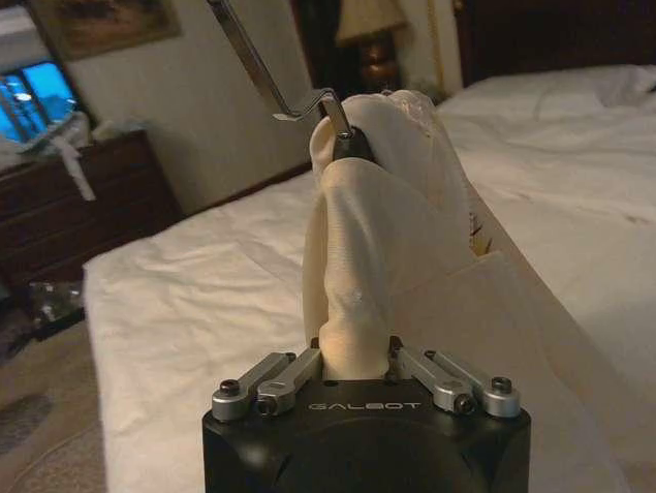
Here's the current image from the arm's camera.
- Can you tell me whether the point at (545,164) or the point at (27,309) is closer to the camera?
- The point at (545,164).
- Check whether the point at (558,100) lies at a greater depth than the point at (107,37).
- Nope.
- Is the point at (85,217) further away from the camera than the point at (60,384)?
- Yep.
- In this picture, how far from the camera is the point at (18,168)? In metres, please. A rough figure will do.
- 2.4 metres.
- Find the distance between the point at (558,100) and the point at (107,37). In metres, please. A rough figure will do.
- 2.9 metres.
